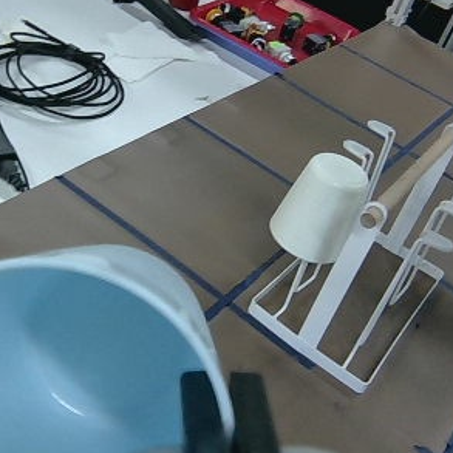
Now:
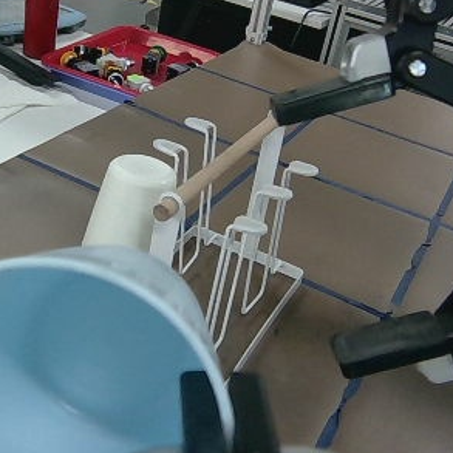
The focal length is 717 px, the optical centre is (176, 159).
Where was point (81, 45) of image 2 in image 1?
[226, 3]
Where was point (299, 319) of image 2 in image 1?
[437, 318]
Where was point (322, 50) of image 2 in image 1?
[443, 32]
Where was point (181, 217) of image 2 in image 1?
[381, 225]
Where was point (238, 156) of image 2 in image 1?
[424, 173]
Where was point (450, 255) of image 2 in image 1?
out of view
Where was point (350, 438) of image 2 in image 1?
out of view
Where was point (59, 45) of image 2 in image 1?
out of view
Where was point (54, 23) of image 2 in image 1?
out of view
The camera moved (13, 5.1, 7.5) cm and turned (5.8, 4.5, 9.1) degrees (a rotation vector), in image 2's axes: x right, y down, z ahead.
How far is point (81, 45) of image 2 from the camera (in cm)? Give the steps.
Same point in image 1: (226, 3)
Lens distortion: small
Corrected for the turn = (226, 3) rotated by (-5.8, -4.5, -9.1) degrees = (150, 76)
Disparity in x = 150 - 81 = 69 px
Pixels from centre = 150 - 176 = -26 px
Depth = (focal length × move right - pixels from centre × move ahead) / disparity = (717 × 13 - (-26) × 7.5) / 69 = (9321 - (-195)) / 69 = 9516 / 69 = 137.9 cm
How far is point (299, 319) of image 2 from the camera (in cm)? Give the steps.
Same point in image 1: (437, 318)
Lens distortion: small
Corrected for the turn = (437, 318) rotated by (-5.8, -4.5, -9.1) degrees = (408, 351)
Disparity in x = 408 - 299 = 109 px
Pixels from centre = 408 - 176 = 232 px
Depth = (focal length × move right - pixels from centre × move ahead) / disparity = (717 × 13 - 232 × 7.5) / 109 = (9321 - 1740) / 109 = 7581 / 109 = 69.6 cm
